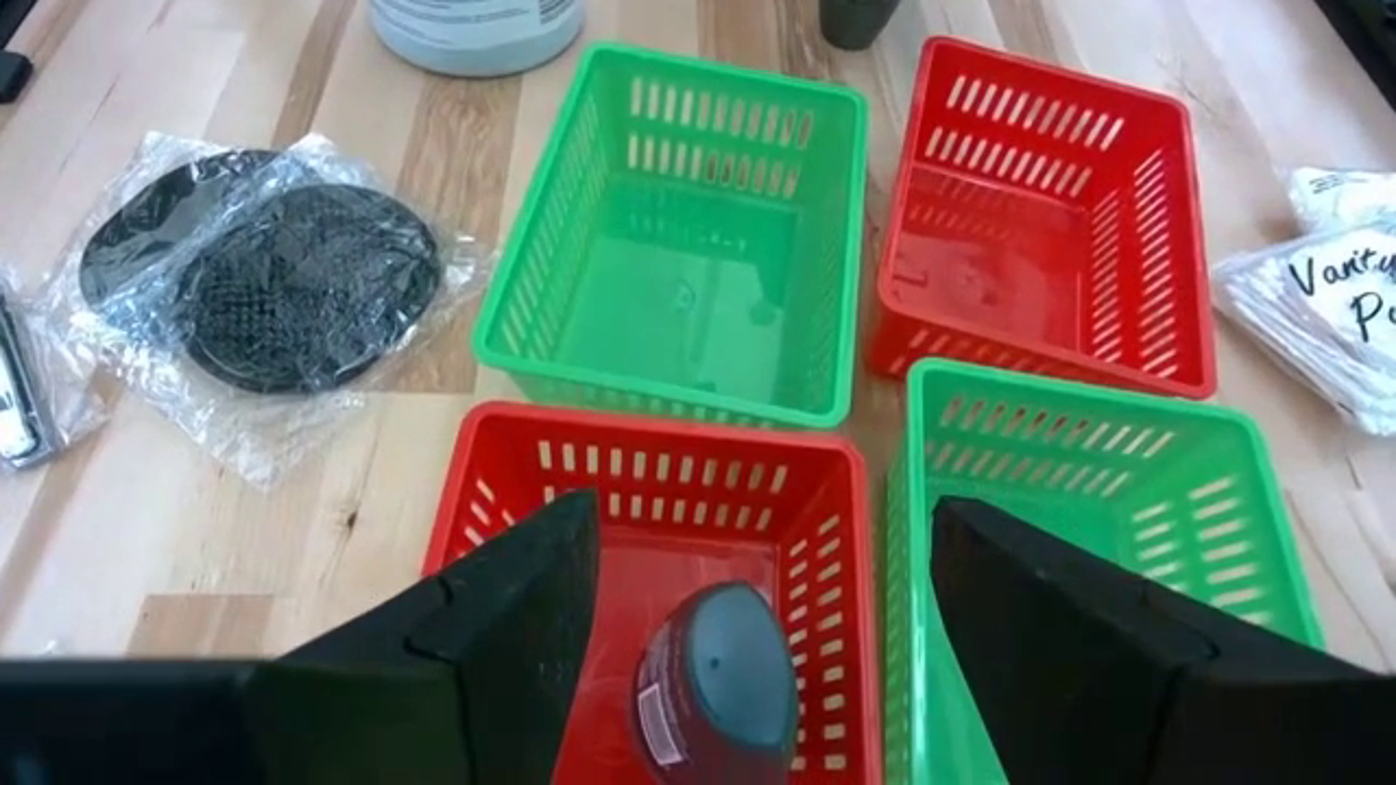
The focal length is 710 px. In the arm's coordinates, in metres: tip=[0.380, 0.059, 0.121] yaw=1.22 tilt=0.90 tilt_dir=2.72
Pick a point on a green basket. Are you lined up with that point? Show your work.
Green basket: pixel (653, 131)
Going straight down, the gripper lands at: (692, 668)
Error right in the picture ≈ -0.021 m
Error up in the picture ≈ 0.211 m
Picture right, in the arm's axes = (cos(yaw), sin(yaw)) = (cos(1.22), sin(1.22)) = (0.344, 0.939)
Picture up, in the arm's axes = (-sin(yaw), cos(yaw)) = (-0.939, 0.344)
Move = error right × picture right + error up × picture up = -0.021 × (0.344, 0.939) + 0.211 × (-0.939, 0.344) = (-0.205, 0.053) m
Target = tip + move = (0.380, 0.059) + (-0.205, 0.053) = (0.175, 0.112) m
Distance to move = √((-0.205)² + 0.053²) = 0.212 m
Lined up (within 0.02 m)? 0.212 ≥ 0.02, so no
